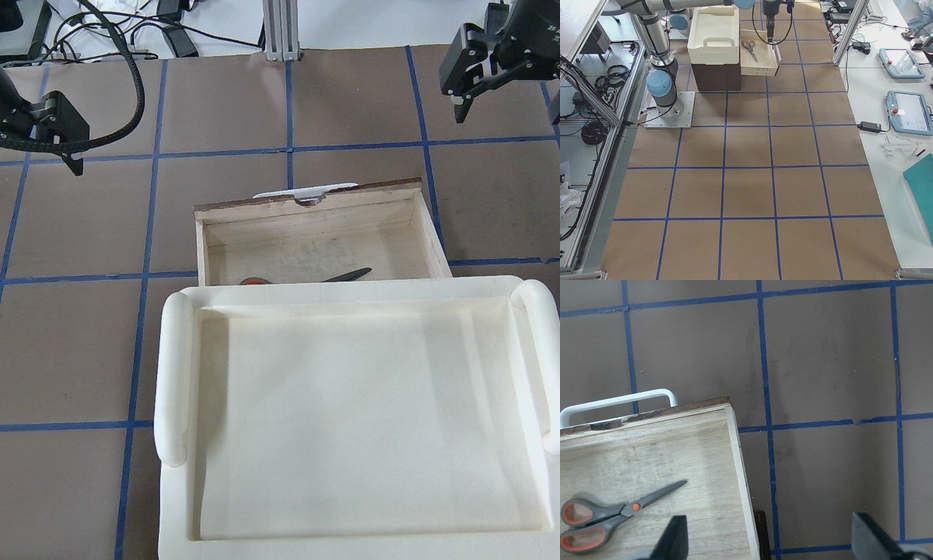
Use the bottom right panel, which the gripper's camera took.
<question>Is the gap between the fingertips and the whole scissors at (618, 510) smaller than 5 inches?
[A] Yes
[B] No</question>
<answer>[B]</answer>
